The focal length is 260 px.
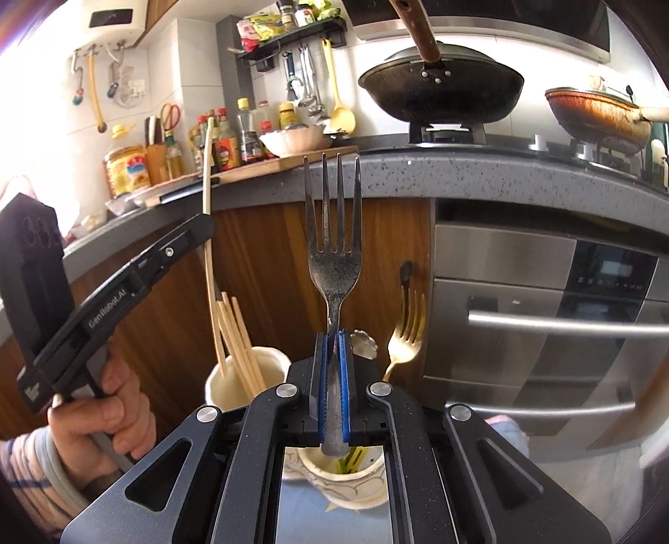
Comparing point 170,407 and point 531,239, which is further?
point 170,407

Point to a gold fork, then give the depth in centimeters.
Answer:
[404,334], 19.1 centimeters

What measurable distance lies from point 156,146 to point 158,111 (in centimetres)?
18.3

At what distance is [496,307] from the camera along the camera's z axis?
0.290 m

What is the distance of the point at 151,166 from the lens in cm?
67.4

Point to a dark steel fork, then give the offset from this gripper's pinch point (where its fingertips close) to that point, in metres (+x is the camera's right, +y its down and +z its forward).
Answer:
(333, 255), offset (-0.002, -0.048, 0.005)

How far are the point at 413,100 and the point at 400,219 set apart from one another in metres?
0.253

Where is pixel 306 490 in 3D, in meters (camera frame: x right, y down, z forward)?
(-0.032, 0.243, 0.218)

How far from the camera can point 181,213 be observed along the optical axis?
1.440 ft

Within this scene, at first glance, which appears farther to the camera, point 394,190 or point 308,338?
point 308,338

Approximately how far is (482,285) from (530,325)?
0.087 meters

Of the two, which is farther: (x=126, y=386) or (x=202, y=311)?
(x=202, y=311)

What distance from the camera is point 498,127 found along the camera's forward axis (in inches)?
23.08

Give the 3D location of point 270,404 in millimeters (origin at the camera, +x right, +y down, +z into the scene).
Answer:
(-20, 40, 71)

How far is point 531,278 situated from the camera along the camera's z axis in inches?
10.51

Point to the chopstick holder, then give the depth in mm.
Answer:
(234,376), 219 mm

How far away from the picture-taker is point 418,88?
1.092 ft

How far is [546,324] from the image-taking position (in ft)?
0.795

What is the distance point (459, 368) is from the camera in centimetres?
39.1

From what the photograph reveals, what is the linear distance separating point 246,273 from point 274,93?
2.538ft
